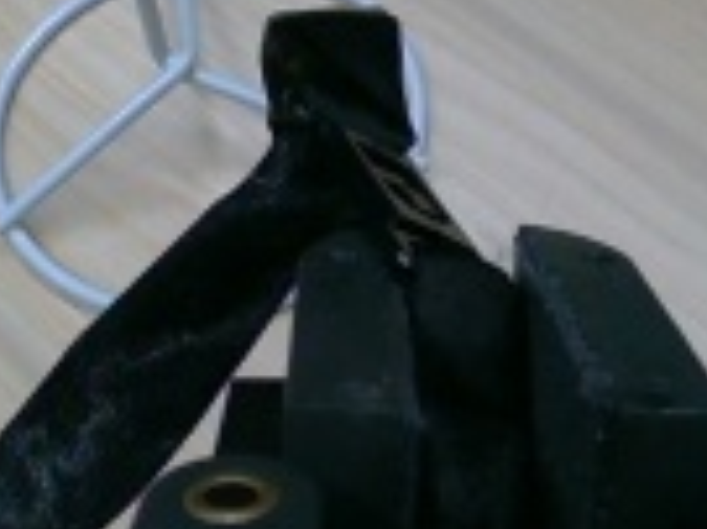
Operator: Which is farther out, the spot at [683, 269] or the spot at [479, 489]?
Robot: spot at [683, 269]
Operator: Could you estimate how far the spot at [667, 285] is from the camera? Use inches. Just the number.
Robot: 12.5
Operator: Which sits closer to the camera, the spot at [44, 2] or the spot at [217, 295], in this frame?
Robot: spot at [217, 295]
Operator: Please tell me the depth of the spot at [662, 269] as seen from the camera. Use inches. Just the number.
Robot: 12.6
